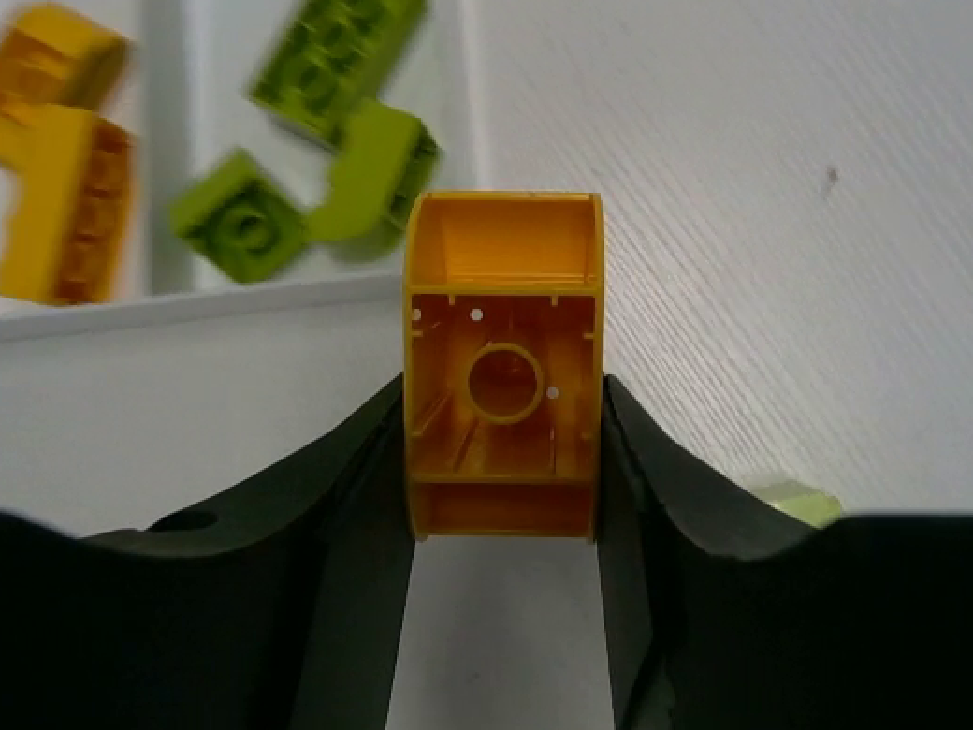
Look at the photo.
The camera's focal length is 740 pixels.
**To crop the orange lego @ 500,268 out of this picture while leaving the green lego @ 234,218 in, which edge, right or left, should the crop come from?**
right

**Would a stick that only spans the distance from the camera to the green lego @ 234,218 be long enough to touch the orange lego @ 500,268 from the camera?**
yes

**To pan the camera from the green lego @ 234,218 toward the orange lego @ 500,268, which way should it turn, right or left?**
right

